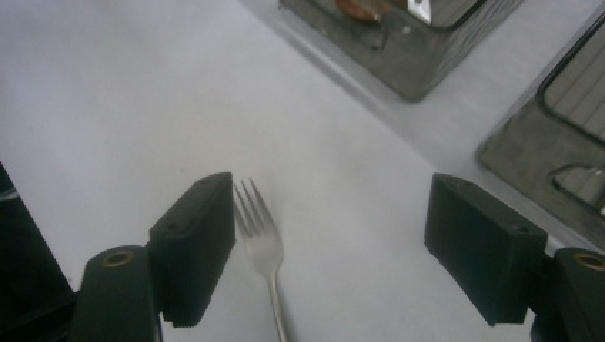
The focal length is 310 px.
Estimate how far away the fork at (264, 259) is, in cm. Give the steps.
True size ≈ 2.1 cm
Endpoints: (253, 264), (283, 253)
Size in pixels = √((283 − 253)² + (264 − 253)²) = 32 px
Depth = focal length × true size / size in pixels = 310 × 2.1 / 32 = 20.3 cm
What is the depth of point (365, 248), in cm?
20.0
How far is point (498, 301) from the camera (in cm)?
7.1
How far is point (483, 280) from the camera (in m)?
0.076
